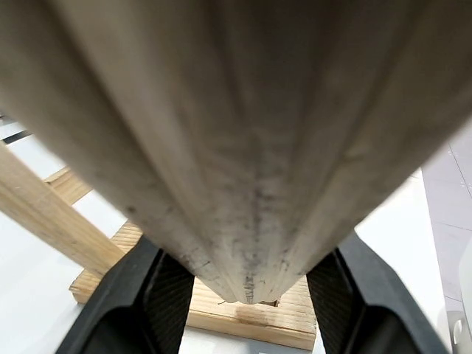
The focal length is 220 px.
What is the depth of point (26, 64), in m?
0.029
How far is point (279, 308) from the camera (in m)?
0.188
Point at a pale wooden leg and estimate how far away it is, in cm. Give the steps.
Pixel: (243, 147)
Edges: (52, 151), (436, 151)
Size in the image = 436 - 52 = 384 px
Real size ≈ 6.7 cm
Distance from the camera = focal length × real size / size in the image = 220 × 6.7 / 384 = 3.8 cm
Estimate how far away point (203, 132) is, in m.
0.035
